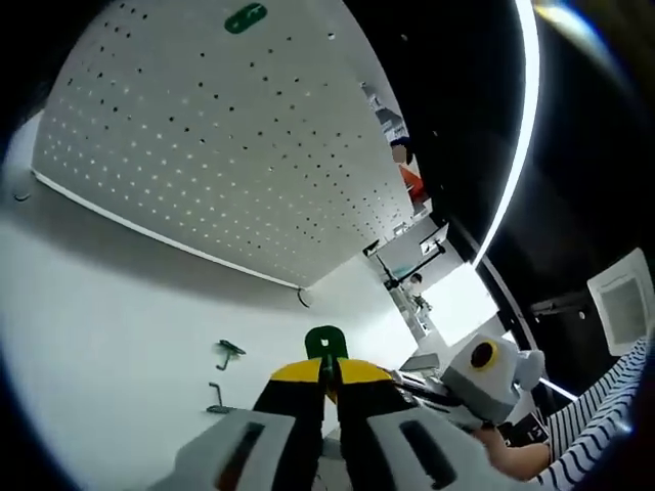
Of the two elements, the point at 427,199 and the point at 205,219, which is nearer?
the point at 205,219

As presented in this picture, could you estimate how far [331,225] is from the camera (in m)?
0.428

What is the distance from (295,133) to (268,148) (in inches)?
1.57

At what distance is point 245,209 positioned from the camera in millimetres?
312

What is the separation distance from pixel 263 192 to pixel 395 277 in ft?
6.815

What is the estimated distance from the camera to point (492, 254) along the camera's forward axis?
3.768 metres

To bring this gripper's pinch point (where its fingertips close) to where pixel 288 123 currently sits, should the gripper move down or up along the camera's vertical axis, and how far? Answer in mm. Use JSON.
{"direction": "up", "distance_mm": 216}

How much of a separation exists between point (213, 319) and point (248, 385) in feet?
0.374

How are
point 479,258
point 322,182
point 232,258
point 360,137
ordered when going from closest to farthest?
point 360,137, point 322,182, point 232,258, point 479,258

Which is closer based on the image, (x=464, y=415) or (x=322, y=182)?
(x=464, y=415)

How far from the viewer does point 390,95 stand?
8.252 feet

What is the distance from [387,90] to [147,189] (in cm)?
343.3

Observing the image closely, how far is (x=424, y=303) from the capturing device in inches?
146.32

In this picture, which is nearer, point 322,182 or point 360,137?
point 360,137

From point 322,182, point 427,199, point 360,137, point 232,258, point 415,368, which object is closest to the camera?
point 360,137

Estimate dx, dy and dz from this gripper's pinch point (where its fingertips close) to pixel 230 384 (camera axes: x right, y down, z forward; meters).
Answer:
(-0.135, 0.129, 0.118)

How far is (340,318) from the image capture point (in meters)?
0.701

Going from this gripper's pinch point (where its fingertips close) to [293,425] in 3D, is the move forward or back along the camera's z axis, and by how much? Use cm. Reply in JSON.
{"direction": "back", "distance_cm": 7.3}

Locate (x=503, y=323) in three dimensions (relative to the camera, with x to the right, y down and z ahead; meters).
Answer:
(4.561, 1.769, 4.070)

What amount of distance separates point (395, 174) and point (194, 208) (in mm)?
352

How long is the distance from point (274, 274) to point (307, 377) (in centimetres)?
42.3

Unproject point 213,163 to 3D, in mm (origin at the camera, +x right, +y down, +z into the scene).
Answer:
(-147, -119, 229)

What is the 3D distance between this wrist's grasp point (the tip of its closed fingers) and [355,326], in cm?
68.3

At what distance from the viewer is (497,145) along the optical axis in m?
1.807

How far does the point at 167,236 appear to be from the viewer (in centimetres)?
27.7

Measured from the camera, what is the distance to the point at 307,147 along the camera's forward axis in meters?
0.271

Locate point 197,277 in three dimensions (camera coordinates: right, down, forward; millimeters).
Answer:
(-217, 36, 309)
